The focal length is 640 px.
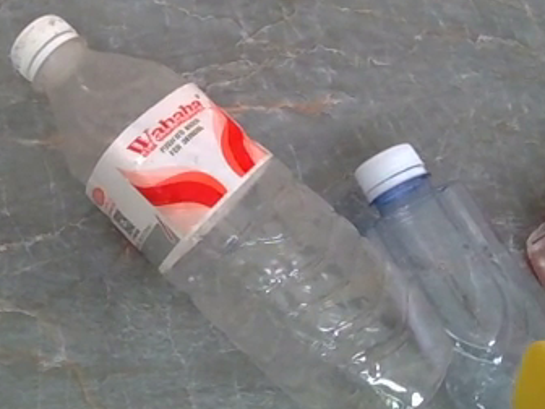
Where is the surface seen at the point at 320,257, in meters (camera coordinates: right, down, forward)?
(0.018, 0.020, 0.257)

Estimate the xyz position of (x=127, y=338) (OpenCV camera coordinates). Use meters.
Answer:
(-0.062, 0.057, 0.275)

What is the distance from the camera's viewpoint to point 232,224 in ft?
0.818

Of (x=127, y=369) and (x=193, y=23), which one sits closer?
(x=127, y=369)

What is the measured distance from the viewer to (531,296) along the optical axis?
14.50 inches

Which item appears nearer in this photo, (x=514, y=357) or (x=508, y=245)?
(x=514, y=357)

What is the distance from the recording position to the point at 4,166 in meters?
0.282

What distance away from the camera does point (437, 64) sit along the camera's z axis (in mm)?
418

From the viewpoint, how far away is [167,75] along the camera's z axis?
10.64 inches

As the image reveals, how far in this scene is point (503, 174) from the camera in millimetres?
398

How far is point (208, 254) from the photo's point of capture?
248 millimetres

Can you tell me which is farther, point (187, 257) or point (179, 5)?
point (179, 5)

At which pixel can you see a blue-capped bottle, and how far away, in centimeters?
(440, 254), 34.6 centimeters

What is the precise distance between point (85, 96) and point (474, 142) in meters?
0.246

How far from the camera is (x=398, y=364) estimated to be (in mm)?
258

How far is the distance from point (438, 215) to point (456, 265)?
3.4 centimetres

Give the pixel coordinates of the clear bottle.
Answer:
[223,231]

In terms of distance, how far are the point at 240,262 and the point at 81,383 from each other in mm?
84

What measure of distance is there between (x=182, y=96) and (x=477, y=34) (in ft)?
0.869
